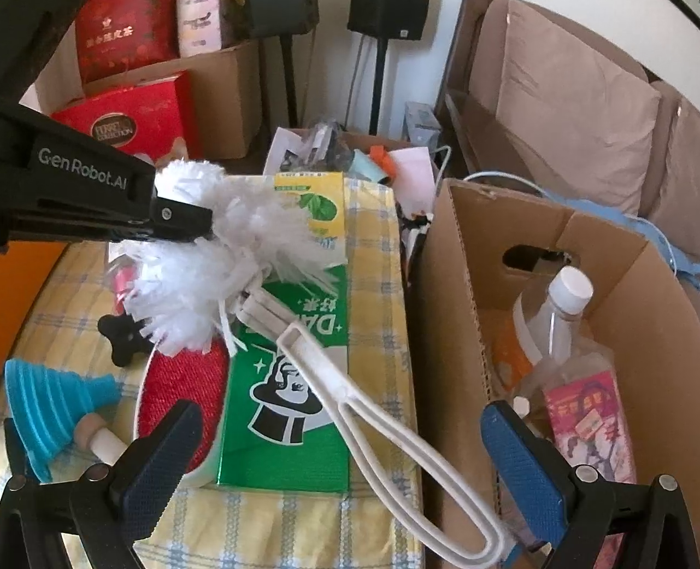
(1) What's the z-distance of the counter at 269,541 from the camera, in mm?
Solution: 126
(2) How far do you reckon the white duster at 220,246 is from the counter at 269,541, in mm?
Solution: 148
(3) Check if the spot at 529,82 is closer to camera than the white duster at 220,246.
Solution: No
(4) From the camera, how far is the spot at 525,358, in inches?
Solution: 8.4
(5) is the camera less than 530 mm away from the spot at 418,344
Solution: Yes
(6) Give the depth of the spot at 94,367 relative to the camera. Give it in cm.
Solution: 17.7
